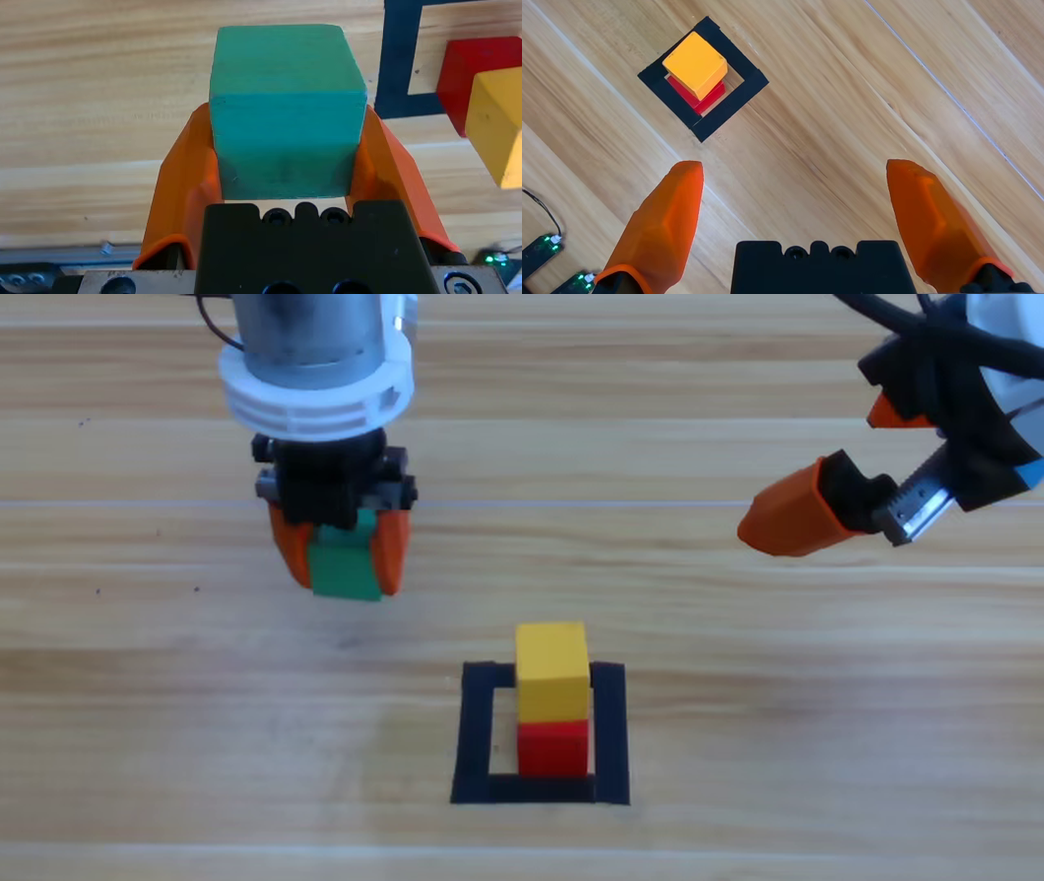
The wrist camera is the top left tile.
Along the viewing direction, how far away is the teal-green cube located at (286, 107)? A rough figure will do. 10 centimeters, roughly.
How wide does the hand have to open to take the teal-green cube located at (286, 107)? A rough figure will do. About 4 centimeters, judging by the image.
